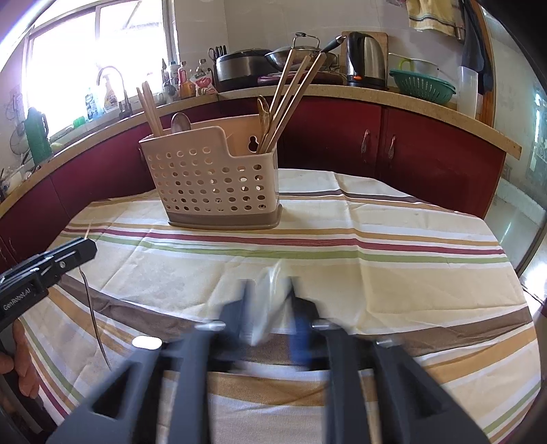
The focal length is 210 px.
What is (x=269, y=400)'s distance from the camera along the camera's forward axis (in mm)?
125

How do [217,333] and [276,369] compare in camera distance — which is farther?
[276,369]

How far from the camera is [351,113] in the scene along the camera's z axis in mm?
480

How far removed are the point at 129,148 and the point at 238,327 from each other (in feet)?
2.622

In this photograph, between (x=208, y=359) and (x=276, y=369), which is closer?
(x=208, y=359)

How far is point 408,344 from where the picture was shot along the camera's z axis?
0.456 feet

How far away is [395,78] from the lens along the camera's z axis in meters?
0.521

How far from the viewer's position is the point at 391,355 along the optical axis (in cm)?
6.1

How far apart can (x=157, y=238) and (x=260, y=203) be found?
0.558ft

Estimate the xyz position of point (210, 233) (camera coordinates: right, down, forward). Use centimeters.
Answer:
(-8.0, -0.1, 29.1)

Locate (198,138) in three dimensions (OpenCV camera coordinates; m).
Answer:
(-0.078, -0.108, 0.211)

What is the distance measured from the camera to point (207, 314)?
0.191 meters

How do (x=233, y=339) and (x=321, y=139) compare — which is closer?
(x=233, y=339)

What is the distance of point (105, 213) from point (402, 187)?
2.573 ft

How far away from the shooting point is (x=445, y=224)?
0.845 ft

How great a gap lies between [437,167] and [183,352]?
625 mm

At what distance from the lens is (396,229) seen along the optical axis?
0.856ft
